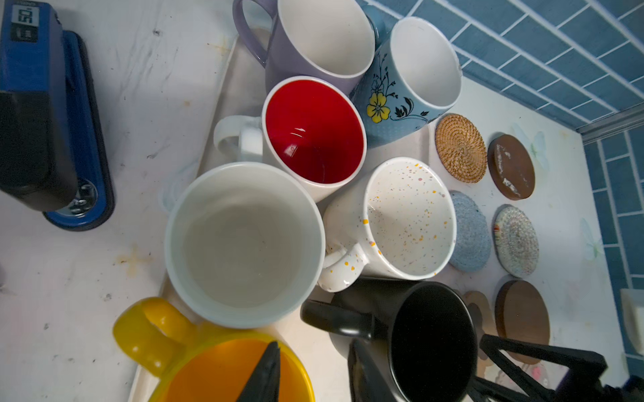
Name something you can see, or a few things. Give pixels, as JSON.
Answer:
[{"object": "yellow mug", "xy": [223, 372]}]

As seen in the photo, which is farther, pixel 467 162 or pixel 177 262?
pixel 467 162

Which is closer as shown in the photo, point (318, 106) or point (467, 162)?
point (318, 106)

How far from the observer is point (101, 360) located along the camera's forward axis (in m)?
0.169

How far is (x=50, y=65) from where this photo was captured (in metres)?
0.154

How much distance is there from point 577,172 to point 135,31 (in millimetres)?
802

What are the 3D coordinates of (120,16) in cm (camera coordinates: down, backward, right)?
(-18.0, -21.4, -18.2)

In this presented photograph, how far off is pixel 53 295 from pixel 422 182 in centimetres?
29.9

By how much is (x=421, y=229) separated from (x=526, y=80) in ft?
1.575

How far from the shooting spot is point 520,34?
1.207ft

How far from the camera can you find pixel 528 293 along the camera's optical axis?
1.138ft

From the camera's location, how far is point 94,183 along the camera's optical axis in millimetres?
178

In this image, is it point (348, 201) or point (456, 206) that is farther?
point (456, 206)

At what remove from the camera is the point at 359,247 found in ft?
0.544

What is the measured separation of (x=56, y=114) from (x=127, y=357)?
0.167m

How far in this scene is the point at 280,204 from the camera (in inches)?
6.04

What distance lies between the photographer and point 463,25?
1.184 ft

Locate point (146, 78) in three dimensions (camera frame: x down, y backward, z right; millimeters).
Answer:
(-124, -213, -157)
